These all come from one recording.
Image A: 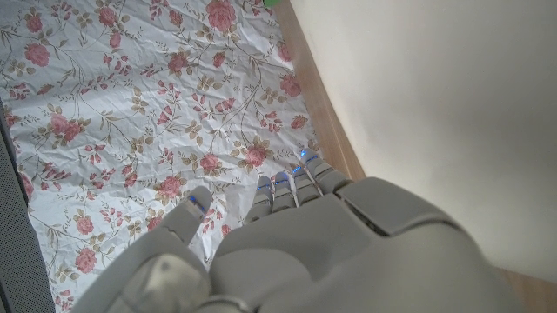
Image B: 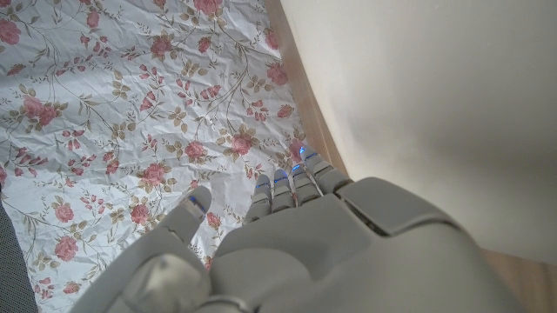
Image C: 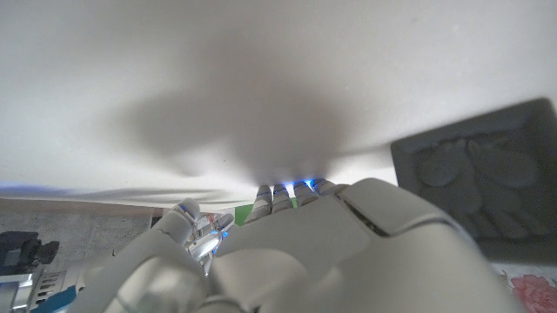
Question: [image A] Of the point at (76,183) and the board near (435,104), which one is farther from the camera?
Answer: the point at (76,183)

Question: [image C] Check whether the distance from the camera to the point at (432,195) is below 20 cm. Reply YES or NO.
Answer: YES

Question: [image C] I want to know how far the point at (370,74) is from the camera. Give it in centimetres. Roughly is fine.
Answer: 6 cm

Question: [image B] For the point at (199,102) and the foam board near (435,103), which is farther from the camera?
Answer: the point at (199,102)

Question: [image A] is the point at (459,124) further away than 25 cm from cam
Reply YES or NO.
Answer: NO

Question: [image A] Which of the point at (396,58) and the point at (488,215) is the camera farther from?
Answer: the point at (396,58)

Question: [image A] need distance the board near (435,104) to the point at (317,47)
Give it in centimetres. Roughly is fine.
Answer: 20 cm

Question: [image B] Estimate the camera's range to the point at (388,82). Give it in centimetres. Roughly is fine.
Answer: 14 cm

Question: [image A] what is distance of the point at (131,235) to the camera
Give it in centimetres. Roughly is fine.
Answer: 53 cm

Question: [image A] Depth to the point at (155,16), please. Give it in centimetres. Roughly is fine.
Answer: 56 cm

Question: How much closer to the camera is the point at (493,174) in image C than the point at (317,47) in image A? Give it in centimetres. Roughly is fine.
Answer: 20 cm

